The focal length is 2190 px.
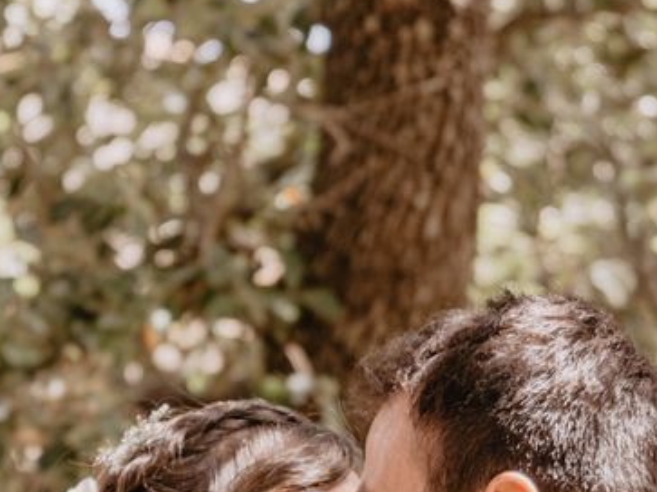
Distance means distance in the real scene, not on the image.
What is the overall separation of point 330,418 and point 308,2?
1.10 metres

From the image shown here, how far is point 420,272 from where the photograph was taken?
14.9ft

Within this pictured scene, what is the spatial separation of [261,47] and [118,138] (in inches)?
15.2

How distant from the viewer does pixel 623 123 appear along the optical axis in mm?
5373

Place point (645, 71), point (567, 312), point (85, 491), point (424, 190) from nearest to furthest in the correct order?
point (567, 312) < point (85, 491) < point (424, 190) < point (645, 71)

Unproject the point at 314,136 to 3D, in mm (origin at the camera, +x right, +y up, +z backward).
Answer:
(-33, 249, -4986)

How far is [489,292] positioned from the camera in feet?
17.9

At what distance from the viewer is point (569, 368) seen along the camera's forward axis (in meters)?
2.53

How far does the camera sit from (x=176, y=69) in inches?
192

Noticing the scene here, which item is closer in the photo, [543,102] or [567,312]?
[567,312]

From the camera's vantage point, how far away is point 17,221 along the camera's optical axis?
4.57 meters

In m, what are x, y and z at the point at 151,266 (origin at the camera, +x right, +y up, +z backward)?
(-0.37, -0.04, -4.62)

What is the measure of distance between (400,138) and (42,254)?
801 millimetres

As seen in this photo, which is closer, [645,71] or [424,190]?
[424,190]

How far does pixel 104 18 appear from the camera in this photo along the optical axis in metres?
4.77

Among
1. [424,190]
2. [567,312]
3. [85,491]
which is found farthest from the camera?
[424,190]

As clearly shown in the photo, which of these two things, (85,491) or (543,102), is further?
(543,102)

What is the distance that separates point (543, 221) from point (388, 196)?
1180 millimetres

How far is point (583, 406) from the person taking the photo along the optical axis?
98.6 inches

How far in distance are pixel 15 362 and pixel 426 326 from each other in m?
1.74

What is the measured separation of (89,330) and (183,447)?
130 centimetres

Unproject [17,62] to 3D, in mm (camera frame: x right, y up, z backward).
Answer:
(-683, 403, -4836)

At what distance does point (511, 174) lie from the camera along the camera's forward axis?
17.7ft
